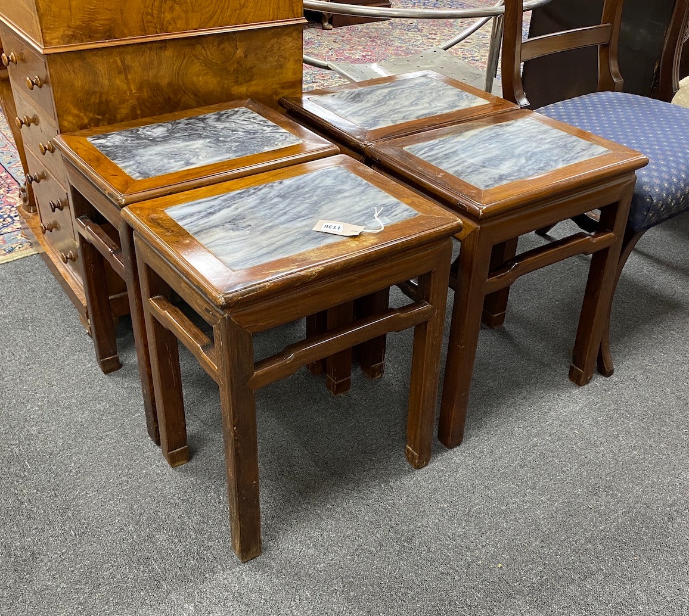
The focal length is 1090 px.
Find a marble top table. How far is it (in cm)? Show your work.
Location: (282, 288)
Endpoints: (158, 398), (416, 194)
Span in pixels = √((416 - 158)² + (398 - 194)²) = 329 px
Real span ≈ 49.3 cm
Distance = focal length × real span / span in pixels = 1090 × 49.3 / 329 = 163.3 cm
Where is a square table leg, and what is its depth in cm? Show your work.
Location: (239, 435)
Endpoints: (227, 315), (248, 559)
Span in pixels = √((248 - 227)² + (559 - 315)²) = 245 px
Real span ≈ 36.0 cm
Distance = focal length × real span / span in pixels = 1090 × 36.0 / 245 = 160.2 cm
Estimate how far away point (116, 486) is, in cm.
185.1
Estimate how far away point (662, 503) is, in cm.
185.9
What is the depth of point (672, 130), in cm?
213.2
